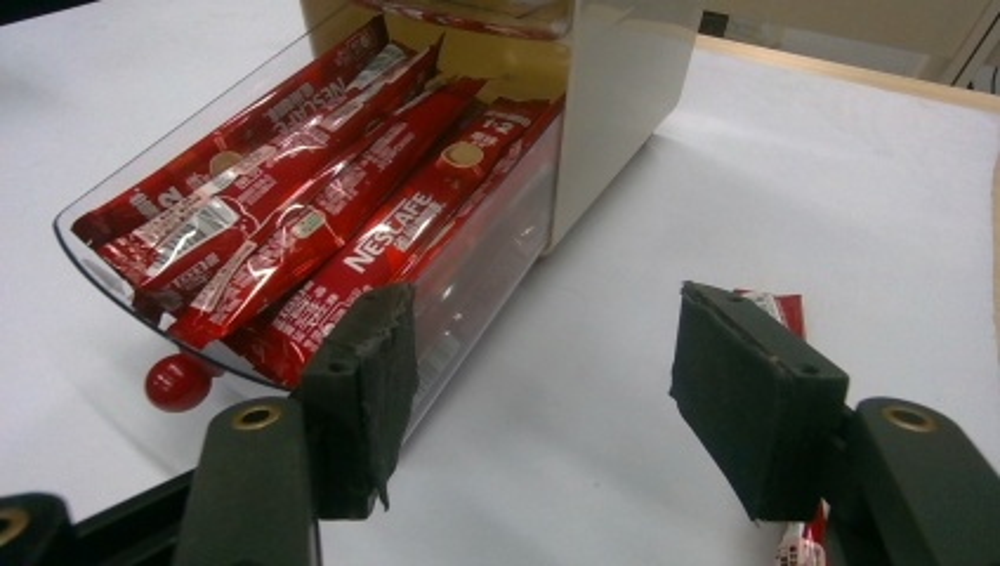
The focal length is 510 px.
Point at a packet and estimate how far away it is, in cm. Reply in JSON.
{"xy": [314, 88], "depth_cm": 21.0}
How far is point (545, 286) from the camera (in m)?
0.225
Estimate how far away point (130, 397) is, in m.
0.186
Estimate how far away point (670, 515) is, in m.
0.158
